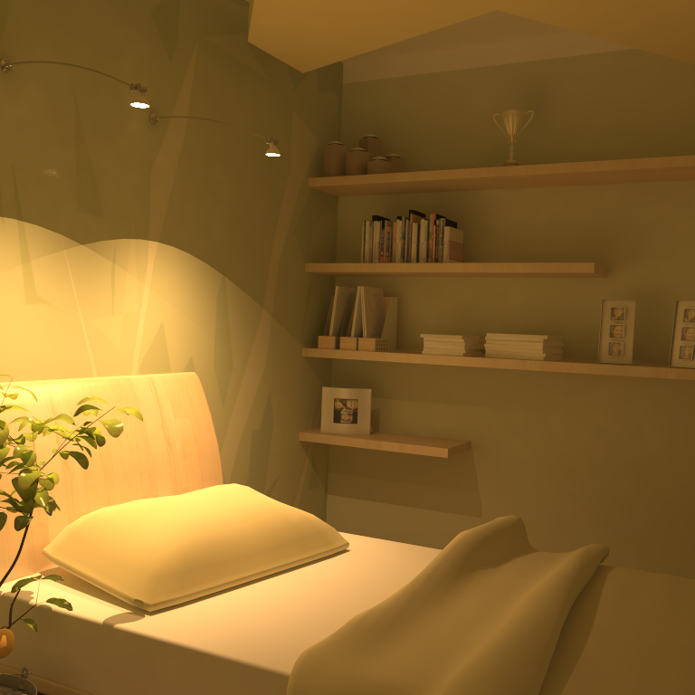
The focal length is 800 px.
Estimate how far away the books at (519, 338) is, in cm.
346.7
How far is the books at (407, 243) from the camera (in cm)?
369.2
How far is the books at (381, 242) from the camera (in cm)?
377.8
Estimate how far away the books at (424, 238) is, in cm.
365.3
